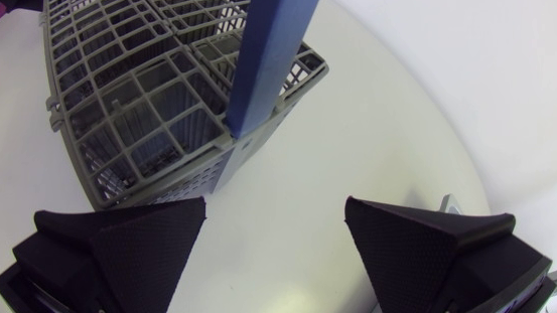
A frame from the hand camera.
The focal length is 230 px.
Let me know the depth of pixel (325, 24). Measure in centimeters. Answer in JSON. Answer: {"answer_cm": 38.7}
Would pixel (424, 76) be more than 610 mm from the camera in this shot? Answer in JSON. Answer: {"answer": false}
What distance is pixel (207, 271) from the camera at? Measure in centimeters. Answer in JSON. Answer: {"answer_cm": 17.4}
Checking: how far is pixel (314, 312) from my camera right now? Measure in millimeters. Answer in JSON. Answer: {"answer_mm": 189}
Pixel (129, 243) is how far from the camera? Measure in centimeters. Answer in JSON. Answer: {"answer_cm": 5.4}
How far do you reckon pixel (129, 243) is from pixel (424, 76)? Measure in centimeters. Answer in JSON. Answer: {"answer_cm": 59.4}
